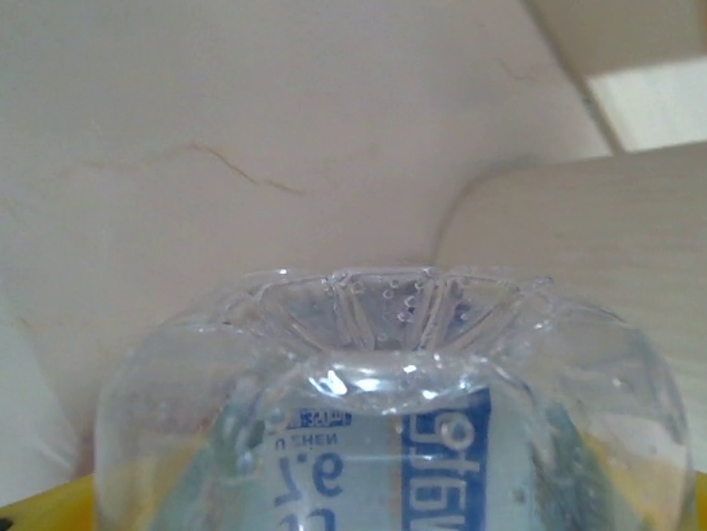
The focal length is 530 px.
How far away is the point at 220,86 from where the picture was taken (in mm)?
282

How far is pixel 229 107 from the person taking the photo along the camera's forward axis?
0.937ft

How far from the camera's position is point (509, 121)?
1.527 feet

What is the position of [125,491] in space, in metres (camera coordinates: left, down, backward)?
(0.031, 0.031, -0.074)

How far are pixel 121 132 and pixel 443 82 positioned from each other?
245mm

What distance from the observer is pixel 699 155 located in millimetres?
293

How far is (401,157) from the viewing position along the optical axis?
0.376 meters

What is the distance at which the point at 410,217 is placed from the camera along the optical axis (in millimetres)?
384

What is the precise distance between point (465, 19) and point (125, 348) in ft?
1.139

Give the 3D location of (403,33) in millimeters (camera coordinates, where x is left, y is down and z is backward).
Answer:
(-35, -164, -370)

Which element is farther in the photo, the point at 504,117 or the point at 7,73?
the point at 504,117

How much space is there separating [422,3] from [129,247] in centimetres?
27.2

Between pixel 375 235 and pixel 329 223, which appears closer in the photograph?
pixel 329 223

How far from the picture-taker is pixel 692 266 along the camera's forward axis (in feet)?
0.842

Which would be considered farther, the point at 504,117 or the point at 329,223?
the point at 504,117

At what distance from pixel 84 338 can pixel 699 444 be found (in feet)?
0.990

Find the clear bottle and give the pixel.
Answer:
(396, 441)

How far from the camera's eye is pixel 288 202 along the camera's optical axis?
1.031 ft
